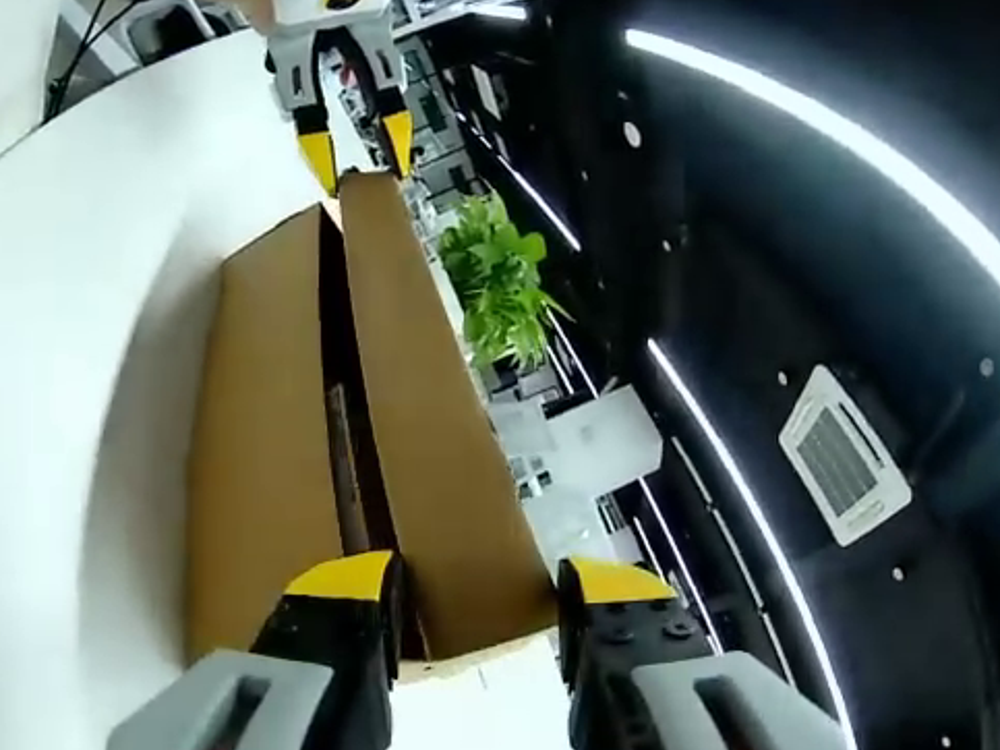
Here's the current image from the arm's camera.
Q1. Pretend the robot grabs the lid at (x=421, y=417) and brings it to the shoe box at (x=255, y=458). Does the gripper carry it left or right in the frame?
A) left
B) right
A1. A) left

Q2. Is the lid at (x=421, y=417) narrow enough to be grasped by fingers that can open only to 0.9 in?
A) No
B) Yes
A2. A) No

